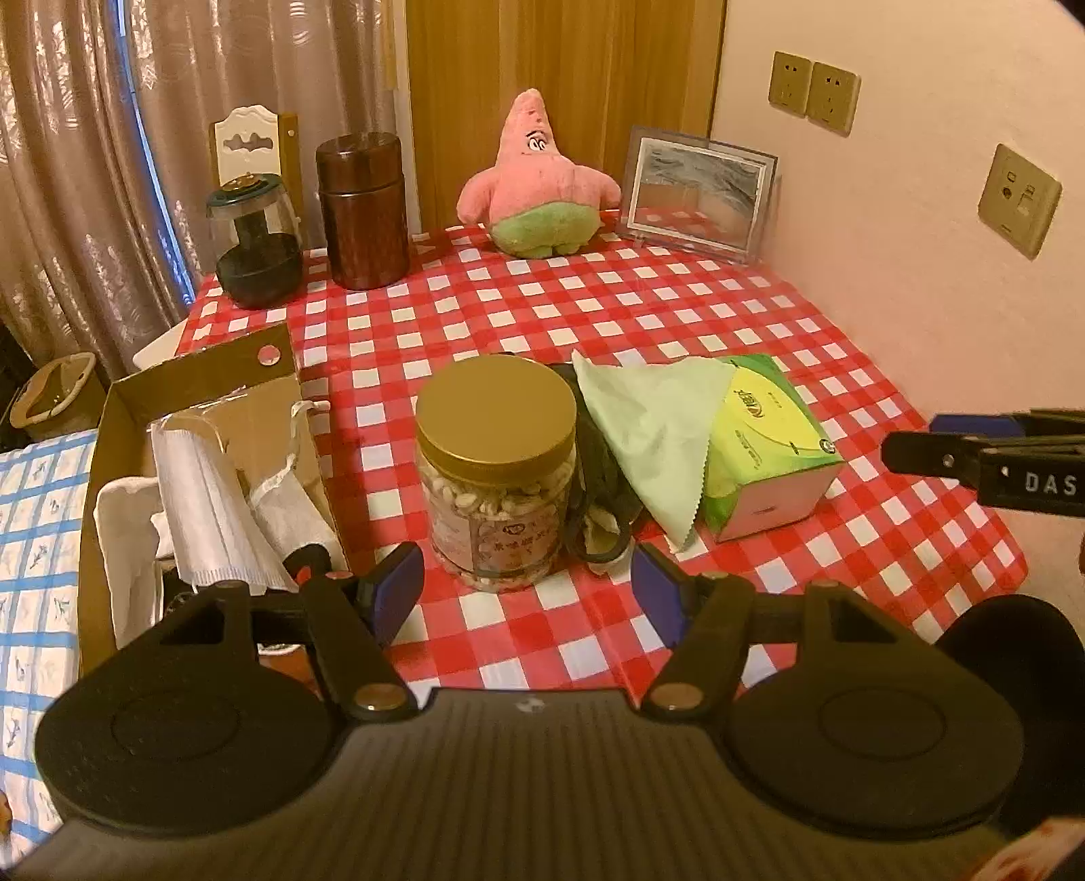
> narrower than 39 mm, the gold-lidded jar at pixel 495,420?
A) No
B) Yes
A
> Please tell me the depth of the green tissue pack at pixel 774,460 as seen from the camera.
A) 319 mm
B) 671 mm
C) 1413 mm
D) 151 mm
A
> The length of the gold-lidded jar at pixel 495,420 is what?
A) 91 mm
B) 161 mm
B
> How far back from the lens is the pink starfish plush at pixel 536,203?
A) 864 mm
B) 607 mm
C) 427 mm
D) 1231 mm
B
